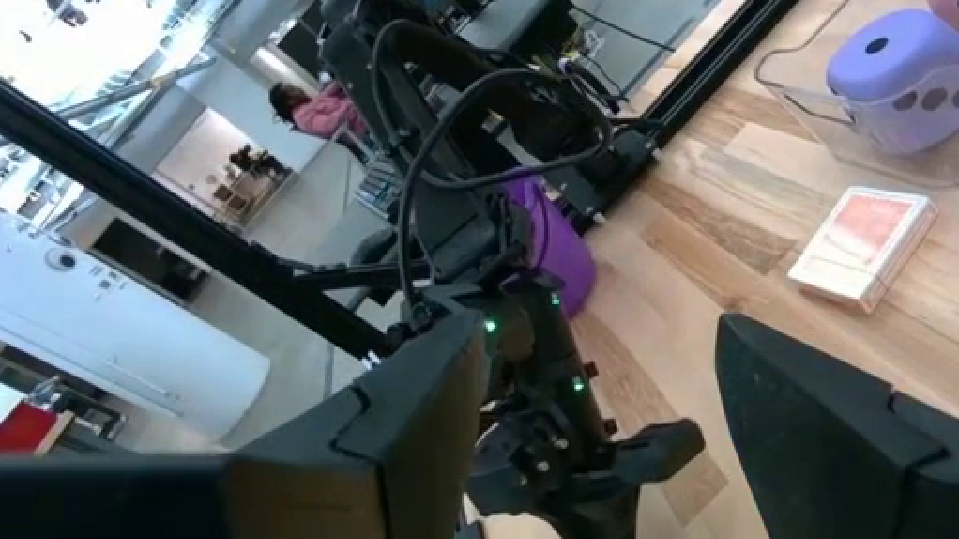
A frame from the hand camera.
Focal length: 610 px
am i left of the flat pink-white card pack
Yes.
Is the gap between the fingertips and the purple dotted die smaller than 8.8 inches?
No.
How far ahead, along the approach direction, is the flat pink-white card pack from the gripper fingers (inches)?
About 12.4 inches.
